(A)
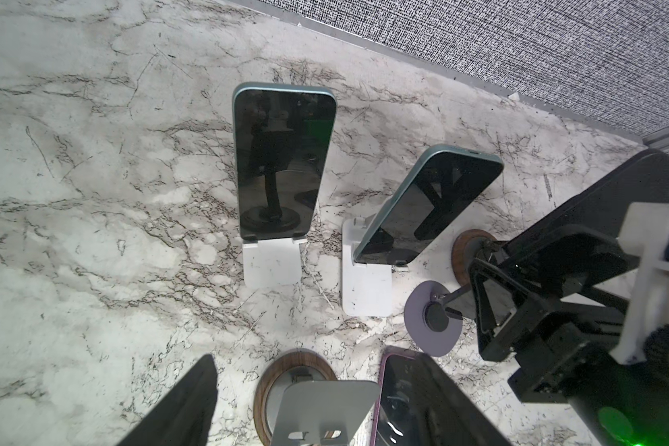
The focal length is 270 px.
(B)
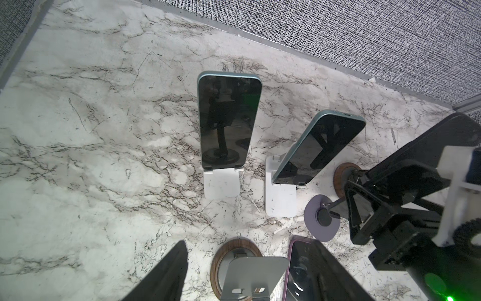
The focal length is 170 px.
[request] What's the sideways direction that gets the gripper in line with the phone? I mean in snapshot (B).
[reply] right
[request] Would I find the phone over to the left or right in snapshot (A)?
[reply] right
